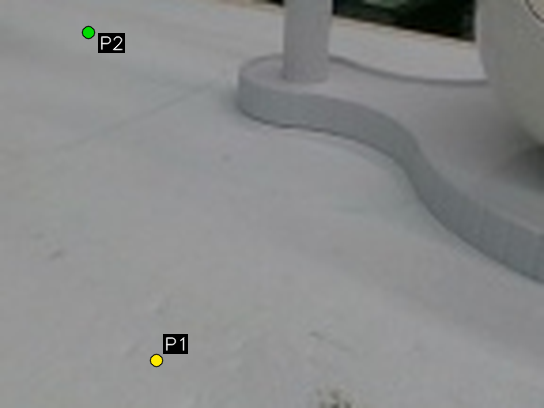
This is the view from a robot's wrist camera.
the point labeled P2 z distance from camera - 452 millimeters
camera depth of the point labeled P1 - 203 millimeters
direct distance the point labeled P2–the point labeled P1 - 293 millimeters
